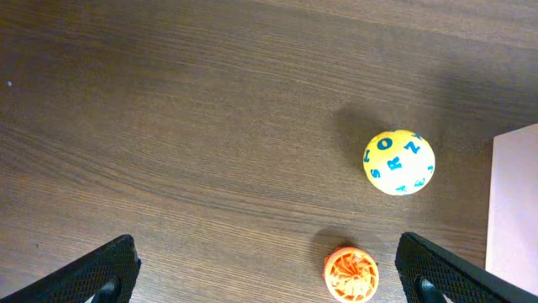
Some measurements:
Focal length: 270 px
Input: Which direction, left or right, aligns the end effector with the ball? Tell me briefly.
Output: Going by the photo, right.
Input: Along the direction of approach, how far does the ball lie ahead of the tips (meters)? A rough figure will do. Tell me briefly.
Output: Roughly 0.15 meters.
